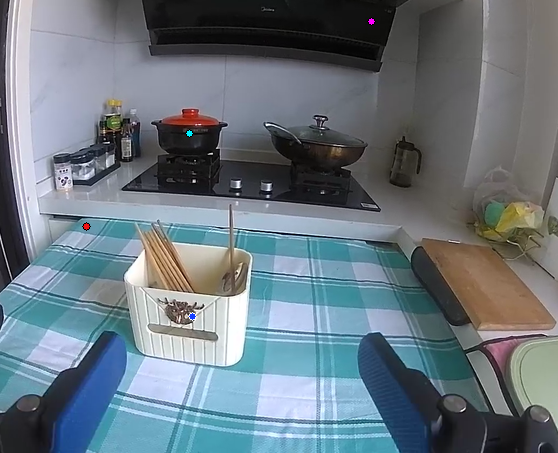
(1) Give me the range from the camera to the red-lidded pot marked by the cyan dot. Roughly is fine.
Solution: about 97cm
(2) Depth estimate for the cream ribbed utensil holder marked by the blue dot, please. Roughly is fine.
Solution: about 39cm
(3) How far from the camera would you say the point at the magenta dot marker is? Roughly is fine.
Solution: about 98cm
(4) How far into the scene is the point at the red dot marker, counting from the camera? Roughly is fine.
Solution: about 77cm
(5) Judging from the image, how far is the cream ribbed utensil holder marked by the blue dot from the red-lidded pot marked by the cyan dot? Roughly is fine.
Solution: about 72cm
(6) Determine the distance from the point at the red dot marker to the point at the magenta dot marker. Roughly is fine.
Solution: about 113cm
